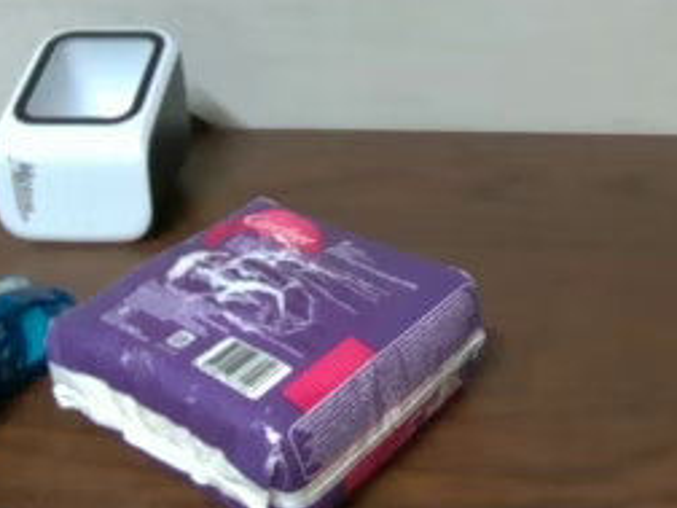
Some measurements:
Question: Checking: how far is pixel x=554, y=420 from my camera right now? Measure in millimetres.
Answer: 347

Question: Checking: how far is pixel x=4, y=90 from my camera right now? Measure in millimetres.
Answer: 626

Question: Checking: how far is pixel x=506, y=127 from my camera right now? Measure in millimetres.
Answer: 583

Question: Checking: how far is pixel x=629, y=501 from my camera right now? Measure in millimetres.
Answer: 307

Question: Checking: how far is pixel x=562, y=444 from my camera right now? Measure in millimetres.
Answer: 335

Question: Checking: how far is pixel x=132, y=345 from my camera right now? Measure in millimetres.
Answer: 315

